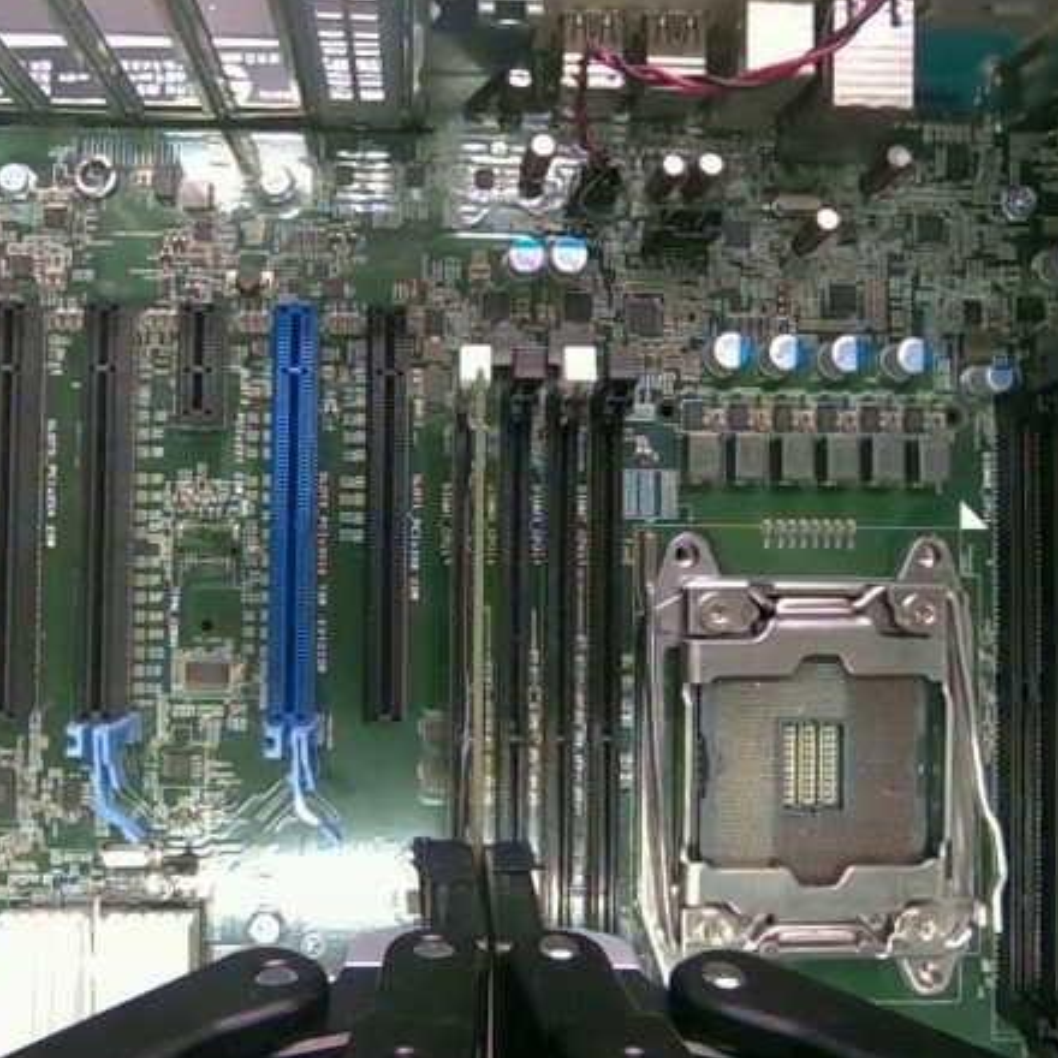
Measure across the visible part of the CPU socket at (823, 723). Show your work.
Real size: about 8.3 cm
Opposite edges: (819, 953), (826, 581)
Apparent size = sqrt((826 - 819)^2 + (953 - 581)^2) = 372 px
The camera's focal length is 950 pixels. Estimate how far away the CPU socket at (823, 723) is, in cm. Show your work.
Depth = focal length * real size / apparent size = 950 * 8.3 / 372 = 21.2 cm
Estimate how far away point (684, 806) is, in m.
0.210
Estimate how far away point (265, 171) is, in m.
0.215
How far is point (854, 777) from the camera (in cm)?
21.2
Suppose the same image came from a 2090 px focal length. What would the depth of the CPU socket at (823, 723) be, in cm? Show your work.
Depth = focal length * real size / apparent size = 2090 * 8.3 / 372 = 46.6 cm
